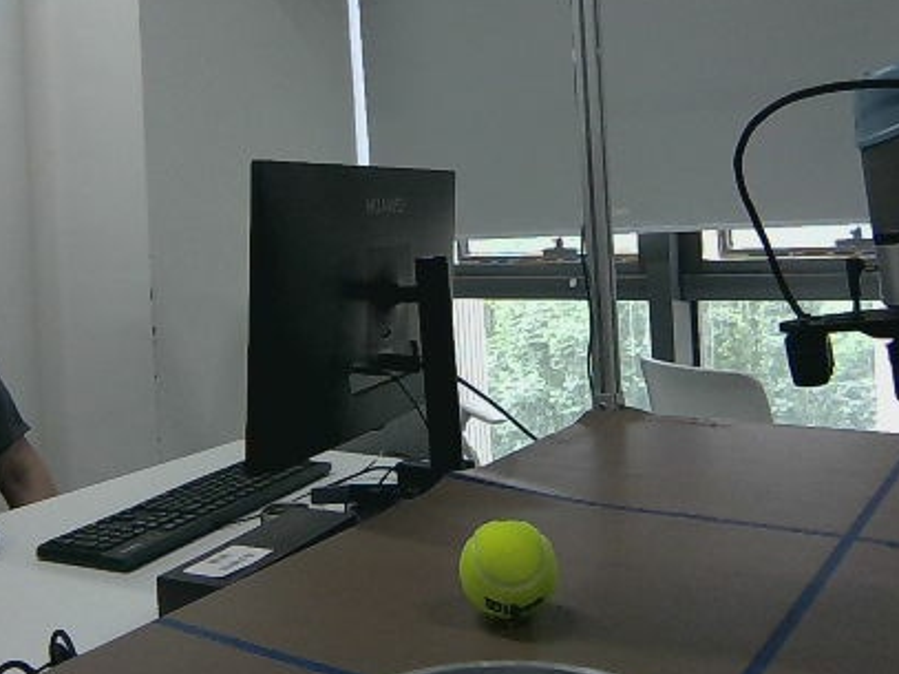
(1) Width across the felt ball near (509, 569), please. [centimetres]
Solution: 6.7
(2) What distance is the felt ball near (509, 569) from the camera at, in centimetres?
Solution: 70.2
